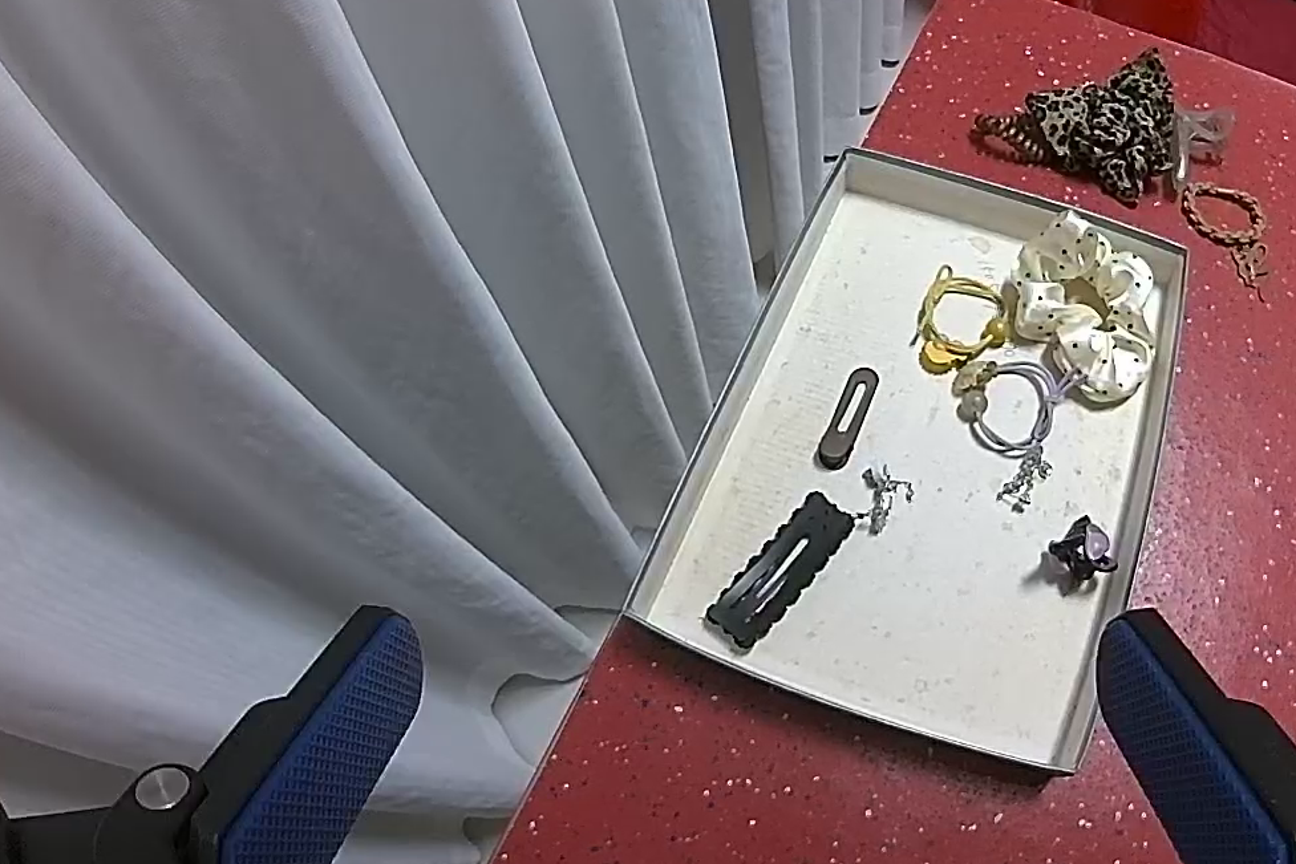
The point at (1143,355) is 19 mm above the work surface.
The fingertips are 244 mm off the work surface.
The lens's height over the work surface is 374 mm.
